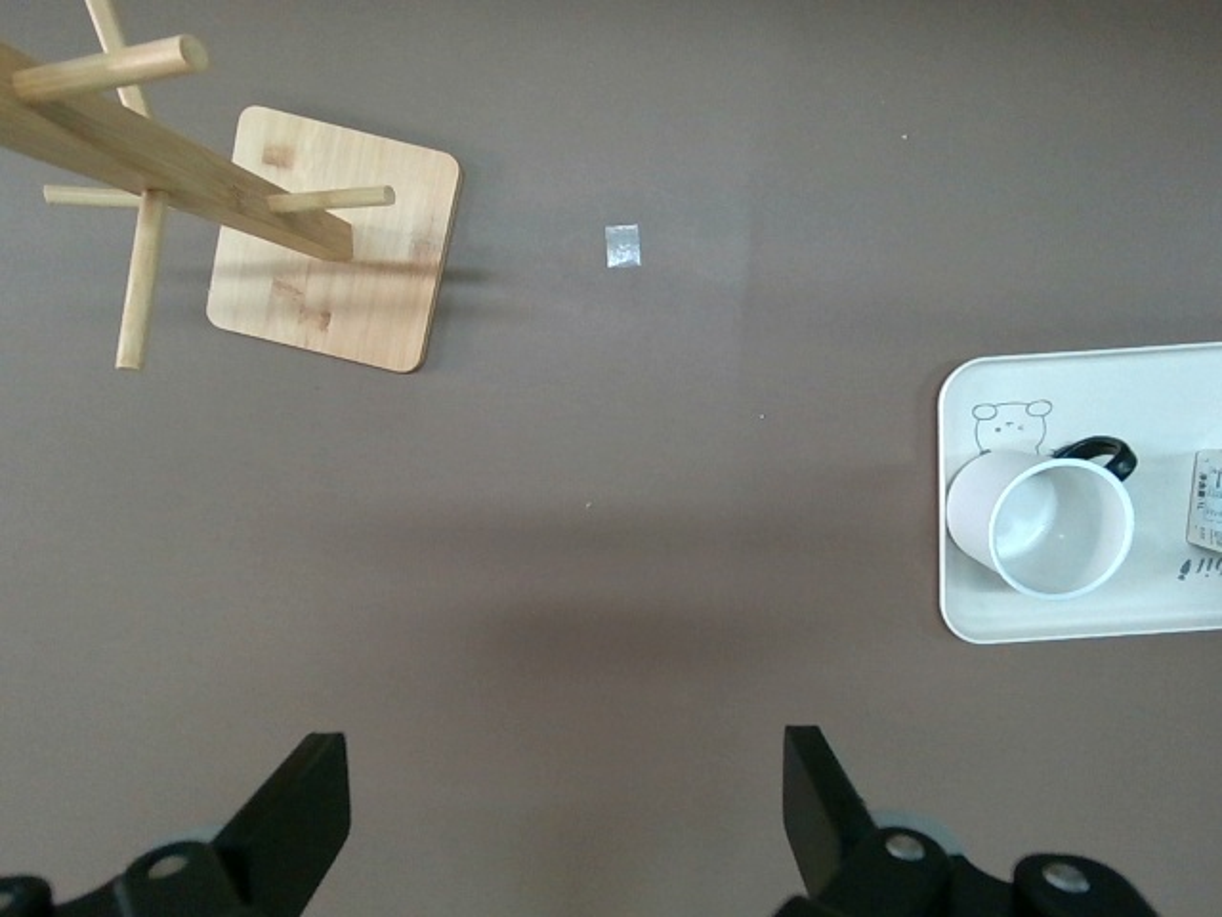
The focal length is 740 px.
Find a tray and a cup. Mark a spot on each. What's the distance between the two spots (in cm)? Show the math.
Tray: at (1152, 396), depth ≈ 54.9 cm
Cup: at (1045, 520), depth ≈ 56.4 cm
Difference across the image ≈ 11.8 cm
Depth difference = 56.4 - 54.9 = 1.5 cm
Distance = √(difference across the image² + depth difference²) = √(11.8² + 1.5²) = 11.9 cm
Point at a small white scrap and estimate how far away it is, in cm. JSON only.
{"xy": [621, 237], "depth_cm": 53.8}
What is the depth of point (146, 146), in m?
0.290
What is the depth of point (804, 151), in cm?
52.9
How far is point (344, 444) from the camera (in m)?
0.558
